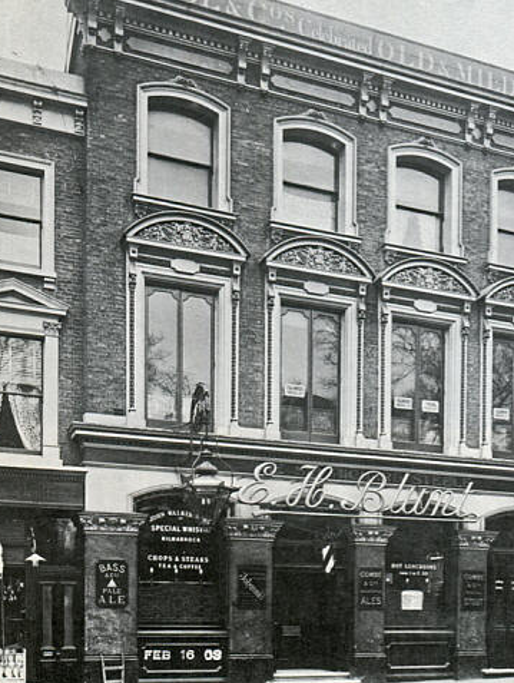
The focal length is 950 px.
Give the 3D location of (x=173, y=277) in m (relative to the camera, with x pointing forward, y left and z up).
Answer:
(14.33, 1.26, 0.98)

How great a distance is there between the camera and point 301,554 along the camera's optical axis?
15241mm

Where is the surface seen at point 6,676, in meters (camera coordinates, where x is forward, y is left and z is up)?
(13.06, 3.44, -4.60)

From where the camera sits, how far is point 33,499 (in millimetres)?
13124

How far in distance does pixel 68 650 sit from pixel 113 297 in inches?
199

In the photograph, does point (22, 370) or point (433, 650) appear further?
point (433, 650)

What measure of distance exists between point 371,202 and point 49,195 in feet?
17.8

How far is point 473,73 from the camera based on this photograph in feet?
53.6

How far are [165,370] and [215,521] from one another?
2.45m

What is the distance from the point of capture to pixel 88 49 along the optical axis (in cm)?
1397

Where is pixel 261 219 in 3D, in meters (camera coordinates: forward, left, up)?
(15.06, -0.07, 1.94)

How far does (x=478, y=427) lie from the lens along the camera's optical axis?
16120mm

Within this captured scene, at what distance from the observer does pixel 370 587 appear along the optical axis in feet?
50.1

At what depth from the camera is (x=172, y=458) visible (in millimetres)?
14040

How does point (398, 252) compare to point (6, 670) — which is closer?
point (6, 670)

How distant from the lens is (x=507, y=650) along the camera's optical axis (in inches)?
646

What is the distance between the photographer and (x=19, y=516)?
1314cm

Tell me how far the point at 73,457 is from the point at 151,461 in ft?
3.69

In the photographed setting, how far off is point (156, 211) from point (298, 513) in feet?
16.9

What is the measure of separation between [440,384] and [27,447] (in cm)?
700
